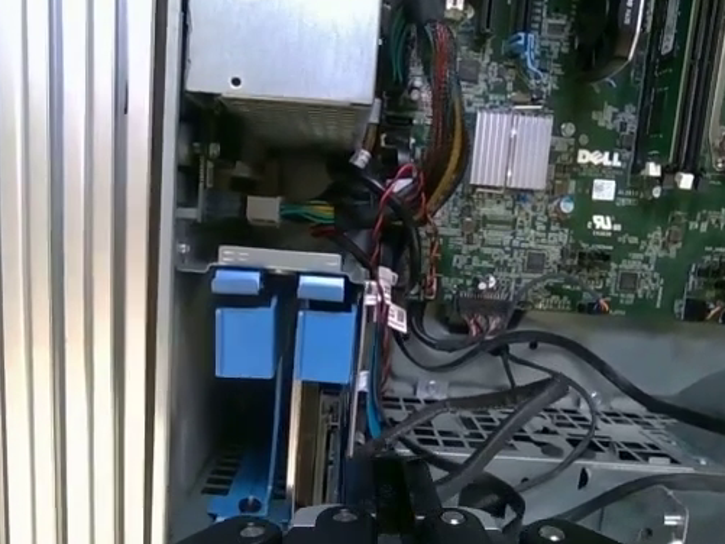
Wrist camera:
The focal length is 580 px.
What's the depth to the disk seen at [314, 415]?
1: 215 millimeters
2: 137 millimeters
1: 215 millimeters
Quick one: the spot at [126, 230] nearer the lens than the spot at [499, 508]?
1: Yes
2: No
2: No
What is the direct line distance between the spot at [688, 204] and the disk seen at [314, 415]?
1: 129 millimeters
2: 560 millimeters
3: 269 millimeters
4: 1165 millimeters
3: 269 millimeters
